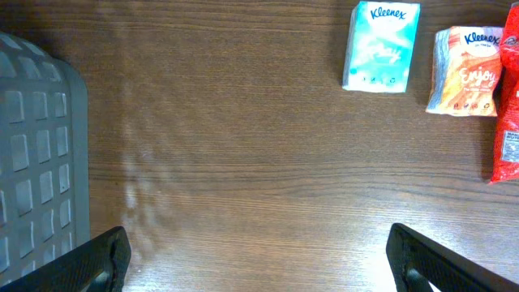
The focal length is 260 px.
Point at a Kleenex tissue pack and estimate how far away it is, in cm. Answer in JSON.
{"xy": [384, 20], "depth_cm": 22.5}
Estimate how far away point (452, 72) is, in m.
0.229
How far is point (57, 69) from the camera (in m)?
0.256
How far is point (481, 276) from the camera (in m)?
0.063
